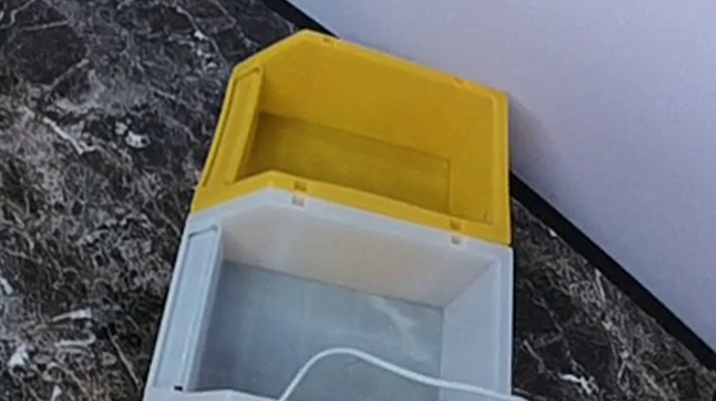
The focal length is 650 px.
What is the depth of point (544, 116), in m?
0.462
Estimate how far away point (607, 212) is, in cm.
48.7
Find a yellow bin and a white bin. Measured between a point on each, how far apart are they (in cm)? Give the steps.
Yellow bin: pixel (336, 122), depth ≈ 44.6 cm
White bin: pixel (285, 275), depth ≈ 39.6 cm
Offset across the image ≈ 11.0 cm
Depth offset = 44.6 - 39.6 = 5.0 cm
Straight-line distance = √(offset across the image² + depth offset²) = √(11.0² + 5.0²) = 12.1 cm
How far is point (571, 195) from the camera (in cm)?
49.8
